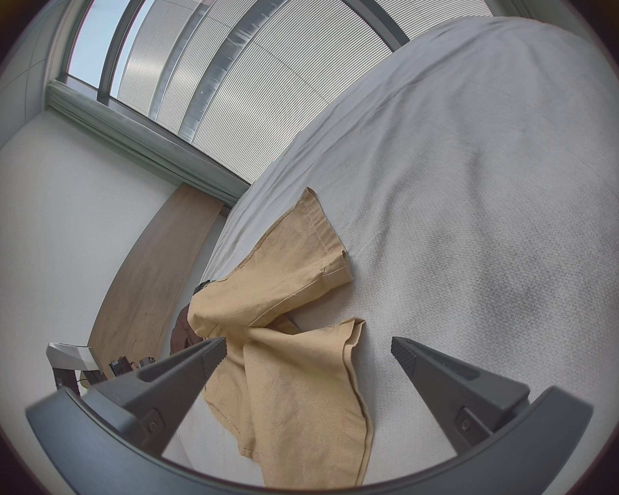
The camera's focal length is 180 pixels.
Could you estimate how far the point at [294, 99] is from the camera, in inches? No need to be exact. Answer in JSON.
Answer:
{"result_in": 35}
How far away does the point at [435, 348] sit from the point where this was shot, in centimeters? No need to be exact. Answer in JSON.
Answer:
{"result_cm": 9}
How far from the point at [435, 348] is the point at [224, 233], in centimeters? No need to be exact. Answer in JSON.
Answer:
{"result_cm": 112}
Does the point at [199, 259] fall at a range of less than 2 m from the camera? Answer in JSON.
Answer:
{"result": true}
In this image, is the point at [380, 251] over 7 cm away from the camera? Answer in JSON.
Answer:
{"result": true}
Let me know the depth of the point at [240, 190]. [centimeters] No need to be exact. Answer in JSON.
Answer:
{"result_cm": 128}
